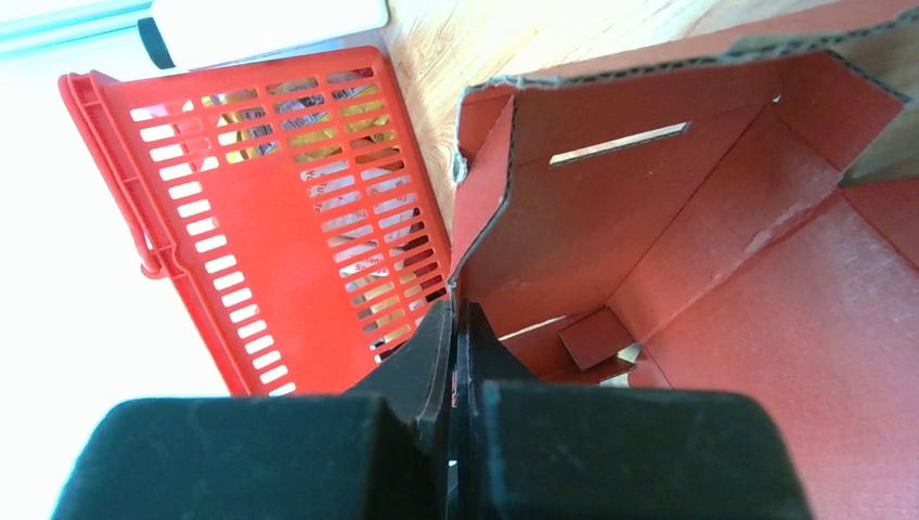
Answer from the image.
Left or right: which direction should I push the box seen at (x=687, y=170) to close its gap with the photo's centre line? -> Left.
Which side of the box seen at (x=687, y=170) would you tap to send it away from the middle of the picture, right or left? -> Left.
Relative to the gripper in the camera image, which side does the bottle seen at (x=202, y=33) occupy, left or right? -> Left.
